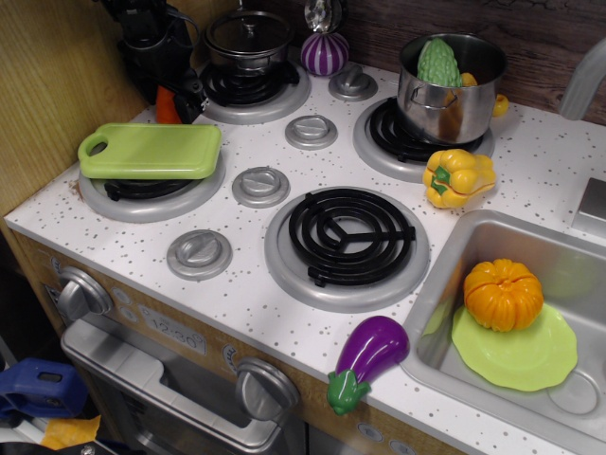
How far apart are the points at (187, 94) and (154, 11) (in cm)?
8.1
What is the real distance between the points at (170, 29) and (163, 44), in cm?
1.4
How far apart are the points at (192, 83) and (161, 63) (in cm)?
3.2
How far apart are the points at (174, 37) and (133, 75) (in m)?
0.068
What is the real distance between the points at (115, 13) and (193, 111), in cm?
12.3
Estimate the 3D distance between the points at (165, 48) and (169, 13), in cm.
3.0
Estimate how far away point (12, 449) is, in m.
0.256
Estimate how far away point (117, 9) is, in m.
0.463
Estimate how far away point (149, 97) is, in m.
0.591
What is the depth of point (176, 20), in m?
0.505
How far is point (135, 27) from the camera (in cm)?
48.1
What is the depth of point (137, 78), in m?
0.561
